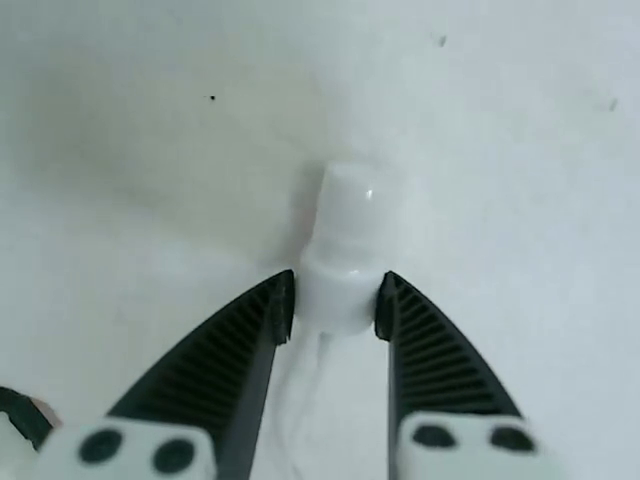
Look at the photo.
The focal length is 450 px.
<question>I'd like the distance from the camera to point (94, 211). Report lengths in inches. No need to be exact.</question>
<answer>I'd say 5 inches.</answer>
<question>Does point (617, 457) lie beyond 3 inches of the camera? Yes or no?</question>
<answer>yes</answer>
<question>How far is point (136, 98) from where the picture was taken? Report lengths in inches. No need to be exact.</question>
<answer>Close to 5 inches.</answer>
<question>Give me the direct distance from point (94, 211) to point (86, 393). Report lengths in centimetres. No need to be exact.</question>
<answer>About 7 centimetres, straight-line.</answer>
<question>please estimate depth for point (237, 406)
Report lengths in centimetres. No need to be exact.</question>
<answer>Close to 9 centimetres.</answer>
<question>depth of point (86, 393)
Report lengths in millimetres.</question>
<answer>164 millimetres.</answer>
